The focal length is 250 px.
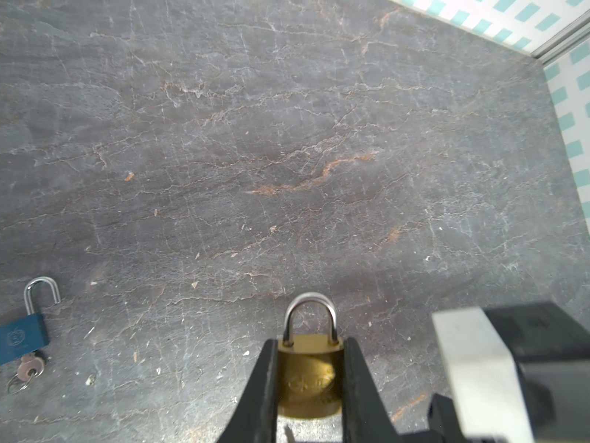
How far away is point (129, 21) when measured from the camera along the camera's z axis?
267 millimetres

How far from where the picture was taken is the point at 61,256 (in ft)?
0.697

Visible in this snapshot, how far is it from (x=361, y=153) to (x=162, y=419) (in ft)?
1.050

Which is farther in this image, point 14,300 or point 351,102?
point 351,102

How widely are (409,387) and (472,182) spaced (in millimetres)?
285

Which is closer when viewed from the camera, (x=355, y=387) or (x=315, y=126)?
(x=355, y=387)

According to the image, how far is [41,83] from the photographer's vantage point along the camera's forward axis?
0.233 m

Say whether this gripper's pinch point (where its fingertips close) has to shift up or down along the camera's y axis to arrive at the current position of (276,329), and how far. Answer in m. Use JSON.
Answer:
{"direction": "down", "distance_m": 0.050}

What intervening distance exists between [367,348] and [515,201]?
34.3cm

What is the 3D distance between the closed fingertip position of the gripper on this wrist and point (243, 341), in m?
0.159

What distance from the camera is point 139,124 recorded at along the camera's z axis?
249mm

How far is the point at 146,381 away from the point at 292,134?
26.2 centimetres

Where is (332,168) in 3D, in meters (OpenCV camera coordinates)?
(0.047, -0.061, 0.300)

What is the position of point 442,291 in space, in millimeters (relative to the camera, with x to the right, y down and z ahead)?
(189, 82, 308)

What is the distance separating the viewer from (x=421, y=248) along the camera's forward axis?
12.30 inches

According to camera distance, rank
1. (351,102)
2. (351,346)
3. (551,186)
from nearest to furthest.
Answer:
(351,346), (351,102), (551,186)

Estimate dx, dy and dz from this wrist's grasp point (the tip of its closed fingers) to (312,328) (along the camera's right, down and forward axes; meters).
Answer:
(0.015, 0.053, 0.159)

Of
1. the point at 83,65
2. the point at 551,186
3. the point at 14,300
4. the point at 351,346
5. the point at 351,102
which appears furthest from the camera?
the point at 551,186

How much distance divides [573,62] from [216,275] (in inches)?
31.20

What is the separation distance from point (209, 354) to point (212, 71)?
27.7cm

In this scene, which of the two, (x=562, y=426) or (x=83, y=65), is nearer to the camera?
(x=562, y=426)

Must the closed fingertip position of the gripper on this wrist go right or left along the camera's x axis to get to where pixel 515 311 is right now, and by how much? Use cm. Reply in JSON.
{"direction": "right", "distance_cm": 8.0}

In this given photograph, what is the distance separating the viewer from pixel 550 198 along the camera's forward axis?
0.411 metres

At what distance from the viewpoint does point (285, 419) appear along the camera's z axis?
0.063 m

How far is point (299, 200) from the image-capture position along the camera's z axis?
279mm

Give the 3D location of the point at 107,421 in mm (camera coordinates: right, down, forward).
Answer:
(-142, 142, 200)

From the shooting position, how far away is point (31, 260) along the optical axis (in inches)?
8.15
